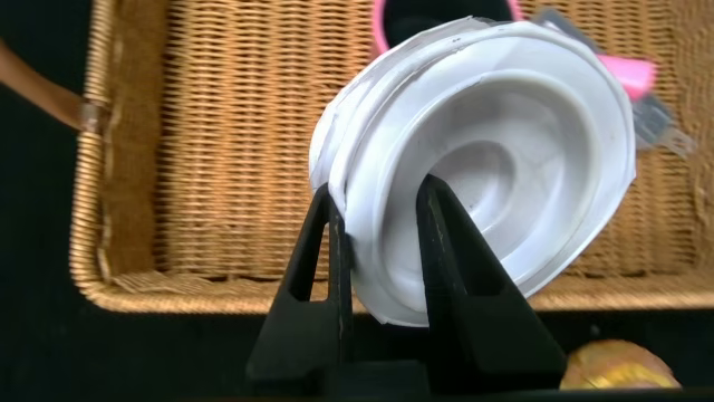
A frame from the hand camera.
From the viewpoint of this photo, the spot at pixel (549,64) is 0.098 m away.
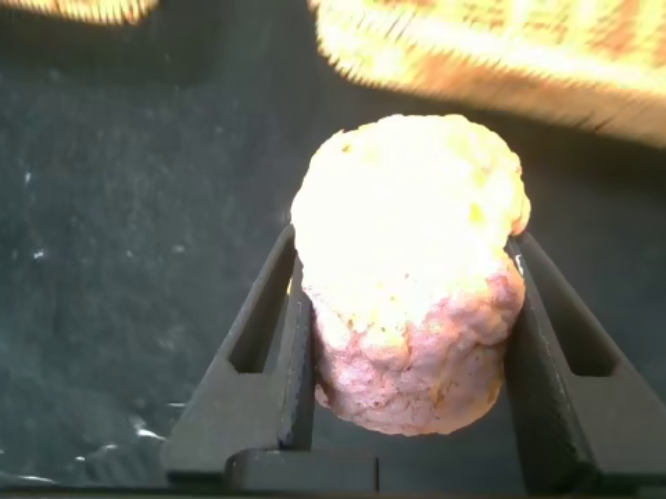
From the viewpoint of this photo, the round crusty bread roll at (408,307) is 0.082 m away.
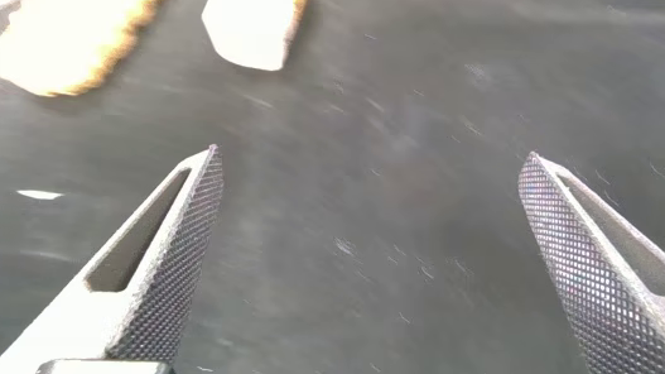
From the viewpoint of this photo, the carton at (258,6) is 0.273 m away.
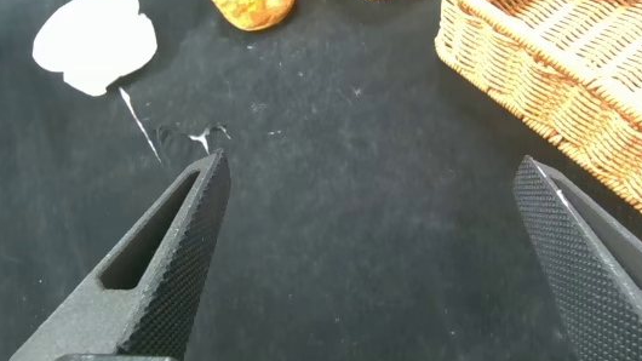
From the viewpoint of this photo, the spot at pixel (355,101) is 0.309 m away.
